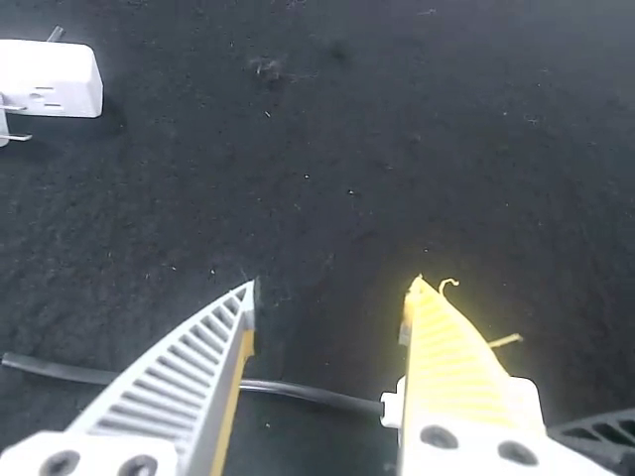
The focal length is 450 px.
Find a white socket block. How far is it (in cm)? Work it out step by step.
Location: (47, 78)
Edges: (50, 115), (52, 42)
Apparent size = sqrt((52 - 50)**2 + (115 - 42)**2) = 73 px
Real size ~ 3.2 cm
Distance from the camera = focal length * real size / apparent size = 450 * 3.2 / 73 = 19.7 cm
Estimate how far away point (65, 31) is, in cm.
25.0
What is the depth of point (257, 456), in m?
0.155
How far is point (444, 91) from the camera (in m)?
0.274
